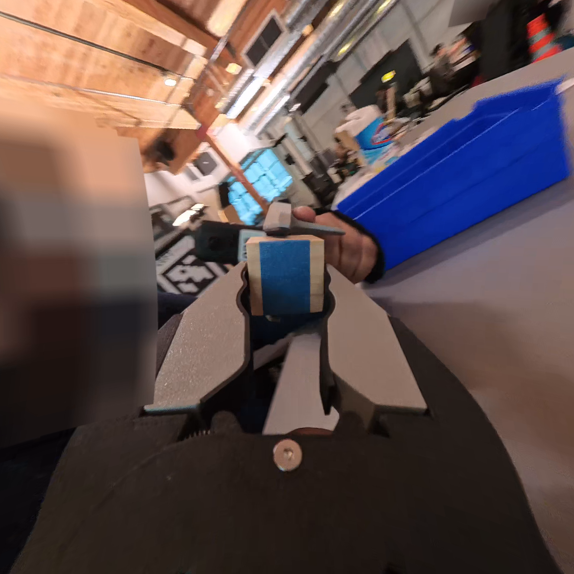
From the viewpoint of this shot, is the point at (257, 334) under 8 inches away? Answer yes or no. no
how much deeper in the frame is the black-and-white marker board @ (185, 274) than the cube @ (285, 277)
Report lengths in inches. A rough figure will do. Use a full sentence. In this image, the black-and-white marker board @ (185, 274) is behind the cube @ (285, 277) by roughly 31 inches.
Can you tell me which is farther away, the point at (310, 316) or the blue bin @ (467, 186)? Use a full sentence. Between the blue bin @ (467, 186) and the point at (310, 316), the one that lies farther from the camera is the point at (310, 316).
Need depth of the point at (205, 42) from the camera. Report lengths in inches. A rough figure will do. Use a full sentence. From where the picture was taken, the point at (205, 42) is about 129 inches away.
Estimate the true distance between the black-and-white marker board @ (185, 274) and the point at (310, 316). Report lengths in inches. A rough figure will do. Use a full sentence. The distance from the black-and-white marker board @ (185, 274) to the point at (310, 316) is 26 inches.
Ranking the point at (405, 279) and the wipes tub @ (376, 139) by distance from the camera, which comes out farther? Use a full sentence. Between the point at (405, 279) and the wipes tub @ (376, 139), the greater distance from the camera belongs to the wipes tub @ (376, 139).
